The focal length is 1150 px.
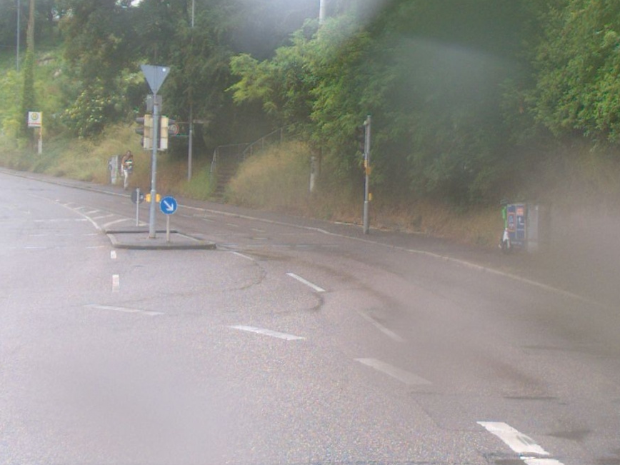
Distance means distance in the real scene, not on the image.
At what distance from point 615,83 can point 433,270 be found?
5.44 m

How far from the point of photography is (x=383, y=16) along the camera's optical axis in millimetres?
37407

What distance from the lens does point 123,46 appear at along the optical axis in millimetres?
54737

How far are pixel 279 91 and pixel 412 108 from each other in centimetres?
778

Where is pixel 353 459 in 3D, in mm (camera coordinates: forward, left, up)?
(7165, -270, -1340)

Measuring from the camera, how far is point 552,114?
73.2 ft

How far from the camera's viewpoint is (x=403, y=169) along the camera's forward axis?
3472 cm

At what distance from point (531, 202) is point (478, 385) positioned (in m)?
17.3

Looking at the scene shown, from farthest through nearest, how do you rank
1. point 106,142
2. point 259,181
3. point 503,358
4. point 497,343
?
point 106,142 → point 259,181 → point 497,343 → point 503,358

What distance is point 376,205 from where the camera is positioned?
3784 cm

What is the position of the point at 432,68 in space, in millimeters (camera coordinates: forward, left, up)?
(27528, -2946, 3759)

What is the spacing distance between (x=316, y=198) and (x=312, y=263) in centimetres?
1798

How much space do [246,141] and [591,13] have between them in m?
35.7

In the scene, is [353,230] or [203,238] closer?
[203,238]

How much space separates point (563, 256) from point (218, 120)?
31715 mm

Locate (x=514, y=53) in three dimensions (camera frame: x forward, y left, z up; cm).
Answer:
(2386, -427, 355)

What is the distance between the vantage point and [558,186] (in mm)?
25949

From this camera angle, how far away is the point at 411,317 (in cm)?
1540

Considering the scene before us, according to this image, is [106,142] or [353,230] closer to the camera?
[353,230]

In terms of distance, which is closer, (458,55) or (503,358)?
(503,358)

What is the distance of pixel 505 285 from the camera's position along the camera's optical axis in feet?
65.0

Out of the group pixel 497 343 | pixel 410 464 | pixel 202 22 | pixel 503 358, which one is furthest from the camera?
pixel 202 22

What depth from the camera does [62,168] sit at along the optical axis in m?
65.1
